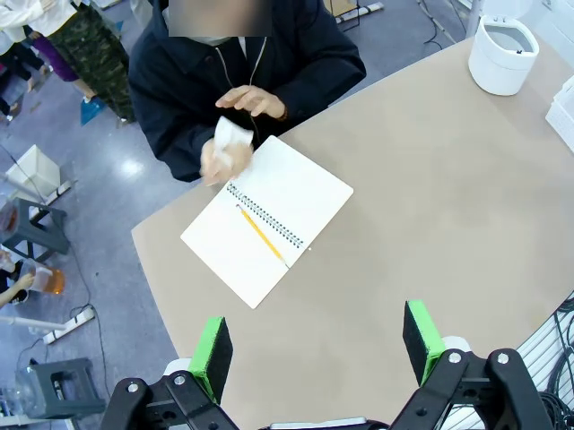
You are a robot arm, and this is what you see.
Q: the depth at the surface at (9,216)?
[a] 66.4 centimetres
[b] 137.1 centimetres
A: b
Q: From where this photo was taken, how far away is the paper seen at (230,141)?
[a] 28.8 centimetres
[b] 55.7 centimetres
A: b
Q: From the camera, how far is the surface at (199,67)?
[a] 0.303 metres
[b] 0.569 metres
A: b
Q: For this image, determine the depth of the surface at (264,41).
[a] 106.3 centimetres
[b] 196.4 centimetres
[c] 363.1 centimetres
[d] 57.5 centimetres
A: d
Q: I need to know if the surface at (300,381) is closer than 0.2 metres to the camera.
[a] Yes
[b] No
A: b
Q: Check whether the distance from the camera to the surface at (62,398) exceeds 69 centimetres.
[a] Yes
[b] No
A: a
